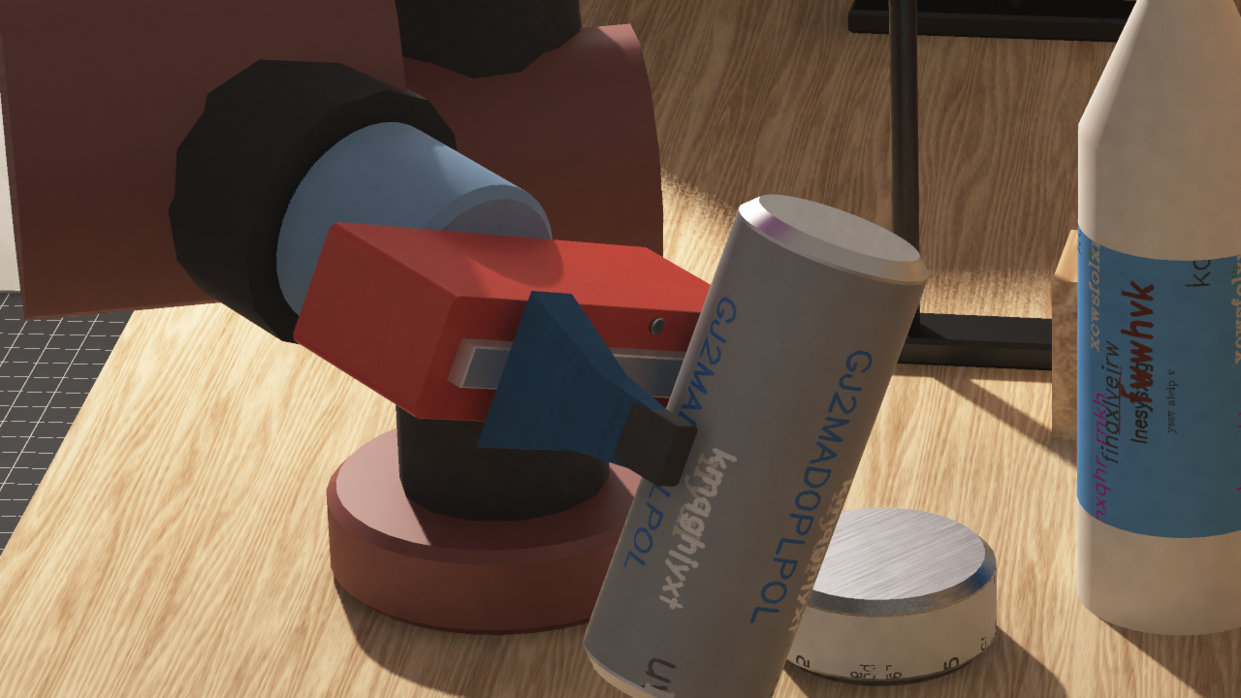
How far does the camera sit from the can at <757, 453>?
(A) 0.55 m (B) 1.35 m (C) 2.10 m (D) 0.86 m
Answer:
B
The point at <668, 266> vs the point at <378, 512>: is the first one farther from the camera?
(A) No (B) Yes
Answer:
A
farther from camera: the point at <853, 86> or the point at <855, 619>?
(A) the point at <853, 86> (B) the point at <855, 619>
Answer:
A
